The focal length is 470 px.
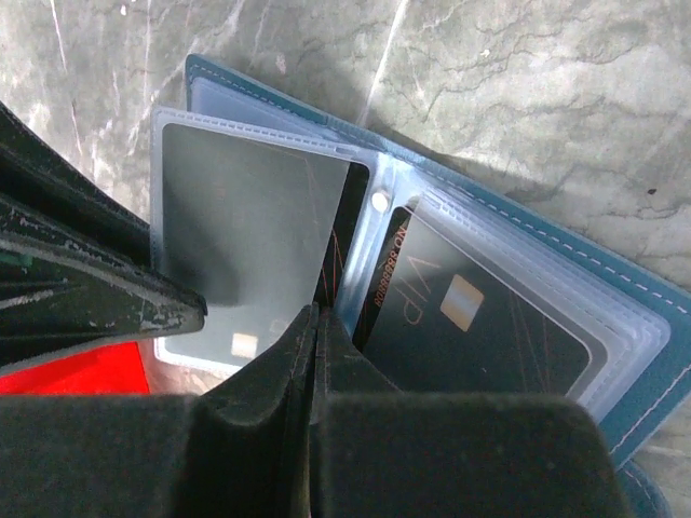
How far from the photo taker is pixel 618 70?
0.283 feet

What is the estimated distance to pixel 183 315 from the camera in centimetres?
13.8

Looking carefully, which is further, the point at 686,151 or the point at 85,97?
the point at 85,97

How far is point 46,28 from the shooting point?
23.6 cm

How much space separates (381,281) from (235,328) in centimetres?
5.8

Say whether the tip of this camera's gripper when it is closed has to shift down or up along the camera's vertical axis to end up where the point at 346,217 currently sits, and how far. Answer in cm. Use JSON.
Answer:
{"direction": "up", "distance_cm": 3.0}

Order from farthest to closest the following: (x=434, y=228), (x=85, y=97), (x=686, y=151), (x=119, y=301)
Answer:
(x=85, y=97)
(x=119, y=301)
(x=434, y=228)
(x=686, y=151)

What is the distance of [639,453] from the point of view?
4.12 inches

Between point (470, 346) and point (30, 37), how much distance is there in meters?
0.28

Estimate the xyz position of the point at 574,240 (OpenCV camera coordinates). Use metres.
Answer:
(0.048, -0.004, 0.098)

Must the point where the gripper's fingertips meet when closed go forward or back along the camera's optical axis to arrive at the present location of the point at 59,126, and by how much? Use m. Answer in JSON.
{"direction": "forward", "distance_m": 0.111}

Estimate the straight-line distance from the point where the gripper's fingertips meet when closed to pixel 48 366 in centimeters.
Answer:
17.4

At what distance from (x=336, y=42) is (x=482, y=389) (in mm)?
95

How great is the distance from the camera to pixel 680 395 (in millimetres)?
91

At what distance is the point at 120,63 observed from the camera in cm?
19.8

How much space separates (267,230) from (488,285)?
64 mm

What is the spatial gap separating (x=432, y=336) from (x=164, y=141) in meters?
0.08

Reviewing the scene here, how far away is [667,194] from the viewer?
0.286 ft

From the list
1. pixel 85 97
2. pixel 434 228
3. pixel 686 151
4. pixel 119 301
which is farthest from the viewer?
pixel 85 97

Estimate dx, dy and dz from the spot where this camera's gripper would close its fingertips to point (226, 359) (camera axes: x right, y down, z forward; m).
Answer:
(-0.033, 0.017, 0.011)

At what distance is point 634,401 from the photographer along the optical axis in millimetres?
94

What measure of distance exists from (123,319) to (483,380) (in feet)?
0.33

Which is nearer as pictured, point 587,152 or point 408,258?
point 587,152

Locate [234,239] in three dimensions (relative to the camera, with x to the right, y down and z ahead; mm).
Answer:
(-32, -6, 136)

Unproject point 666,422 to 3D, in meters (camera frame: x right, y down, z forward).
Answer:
(0.068, 0.034, 0.099)

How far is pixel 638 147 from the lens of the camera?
0.09 metres

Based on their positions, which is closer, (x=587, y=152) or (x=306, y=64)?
(x=587, y=152)
